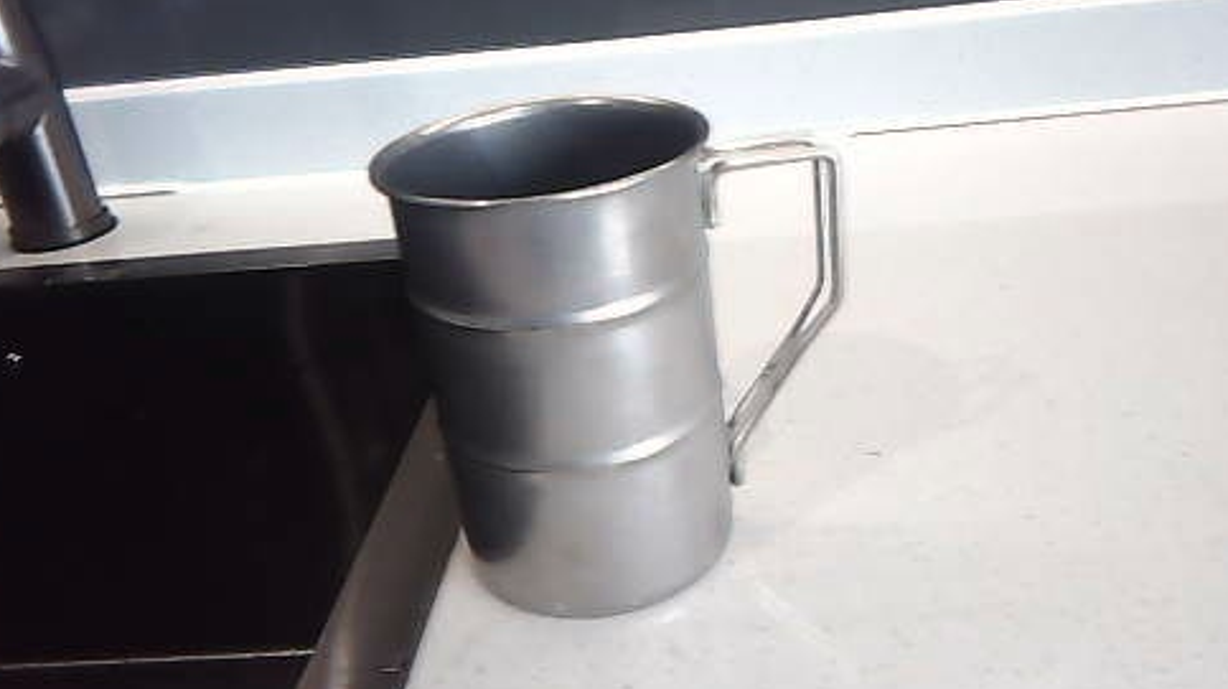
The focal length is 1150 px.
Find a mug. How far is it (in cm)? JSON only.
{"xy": [547, 217], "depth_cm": 22.4}
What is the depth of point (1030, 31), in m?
0.554
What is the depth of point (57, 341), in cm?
48.3
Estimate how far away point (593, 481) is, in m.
0.255
